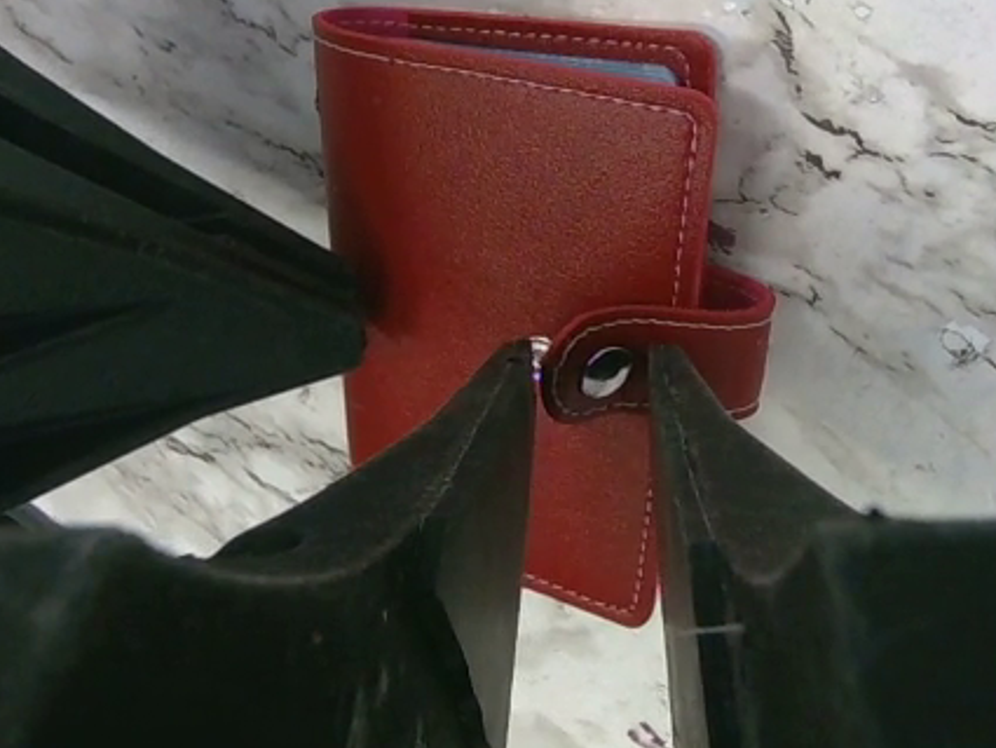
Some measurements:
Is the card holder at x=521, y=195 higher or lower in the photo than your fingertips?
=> higher
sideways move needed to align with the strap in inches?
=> 0.9 inches right
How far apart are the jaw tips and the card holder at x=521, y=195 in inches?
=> 1.2 inches
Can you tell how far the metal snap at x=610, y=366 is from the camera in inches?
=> 6.0 inches
